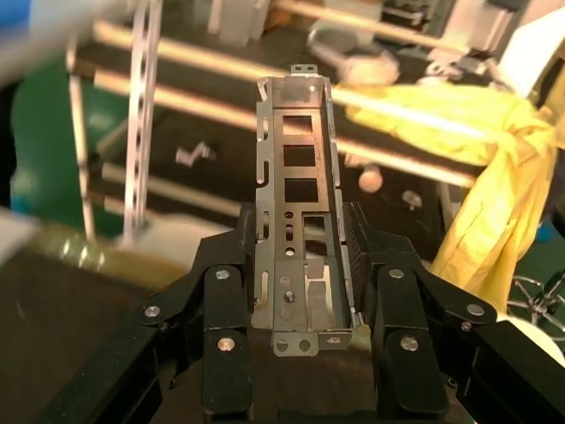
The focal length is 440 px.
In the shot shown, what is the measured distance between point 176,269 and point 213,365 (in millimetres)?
416

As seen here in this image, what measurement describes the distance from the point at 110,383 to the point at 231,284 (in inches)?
1.57

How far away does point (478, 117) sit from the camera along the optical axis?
107.4cm

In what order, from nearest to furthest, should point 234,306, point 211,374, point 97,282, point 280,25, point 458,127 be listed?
point 211,374 → point 234,306 → point 97,282 → point 458,127 → point 280,25

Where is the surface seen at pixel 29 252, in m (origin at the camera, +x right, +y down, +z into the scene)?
(-0.276, 0.044, 0.469)

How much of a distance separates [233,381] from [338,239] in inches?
3.04

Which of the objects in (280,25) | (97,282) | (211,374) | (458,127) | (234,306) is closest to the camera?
(211,374)

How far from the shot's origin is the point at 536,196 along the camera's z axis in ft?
4.216

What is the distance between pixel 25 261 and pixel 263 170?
0.398 metres

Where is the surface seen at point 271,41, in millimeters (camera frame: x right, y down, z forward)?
(-32, -489, 1257)

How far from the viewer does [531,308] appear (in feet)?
6.690

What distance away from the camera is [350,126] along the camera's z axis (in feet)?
3.332

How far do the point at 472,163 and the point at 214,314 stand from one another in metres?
1.108

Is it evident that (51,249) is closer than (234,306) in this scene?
No

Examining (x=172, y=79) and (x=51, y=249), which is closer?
(x=51, y=249)

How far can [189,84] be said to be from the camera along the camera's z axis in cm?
102.0

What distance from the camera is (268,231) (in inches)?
6.20

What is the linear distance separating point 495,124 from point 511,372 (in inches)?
44.73

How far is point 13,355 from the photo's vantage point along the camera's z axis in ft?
1.234

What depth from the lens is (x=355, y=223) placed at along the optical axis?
0.490ft

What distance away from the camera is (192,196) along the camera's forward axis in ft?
4.198

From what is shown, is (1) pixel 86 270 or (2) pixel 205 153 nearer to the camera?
(1) pixel 86 270

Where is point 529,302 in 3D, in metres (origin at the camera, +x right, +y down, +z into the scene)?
(1.205, 0.445, 2.137)
